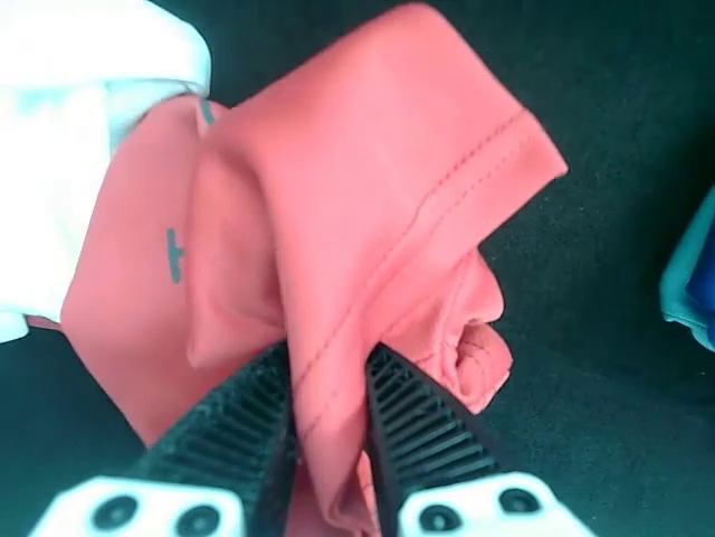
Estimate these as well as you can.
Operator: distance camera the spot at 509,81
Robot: It's 22.2 centimetres away.
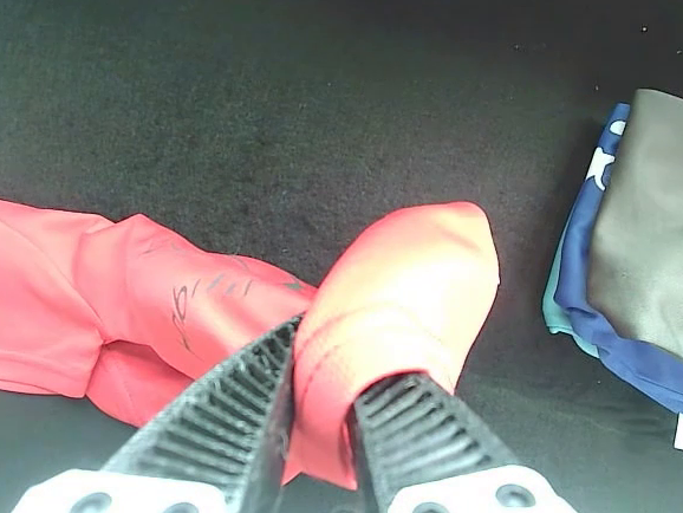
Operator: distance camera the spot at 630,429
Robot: It's 31.1 centimetres away.
